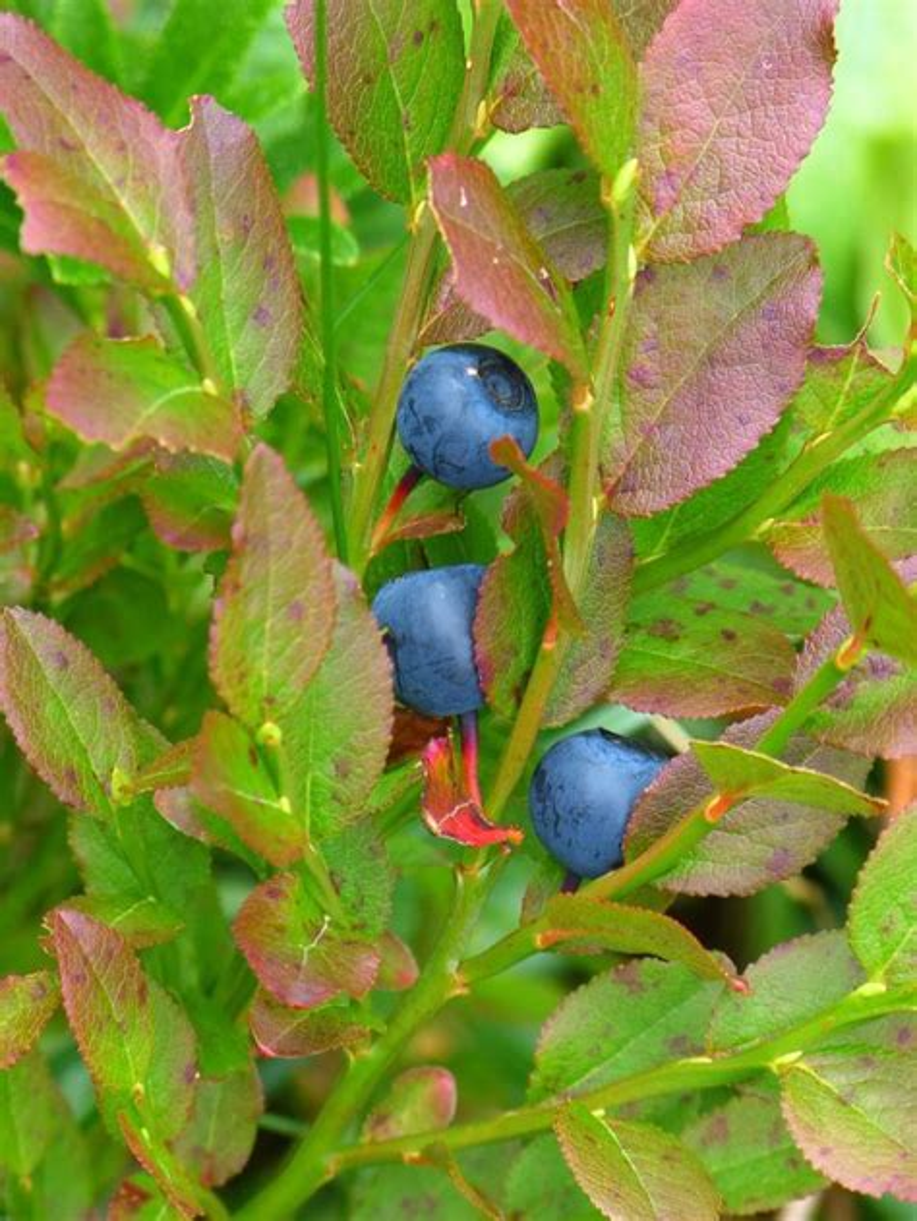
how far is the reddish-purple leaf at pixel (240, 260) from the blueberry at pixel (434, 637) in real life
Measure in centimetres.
2.1
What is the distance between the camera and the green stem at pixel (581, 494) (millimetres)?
130
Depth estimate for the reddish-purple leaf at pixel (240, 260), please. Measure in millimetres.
133
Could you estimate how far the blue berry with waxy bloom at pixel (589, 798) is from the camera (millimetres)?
135
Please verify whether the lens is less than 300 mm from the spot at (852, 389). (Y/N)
Y
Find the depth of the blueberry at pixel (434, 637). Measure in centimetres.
13.2
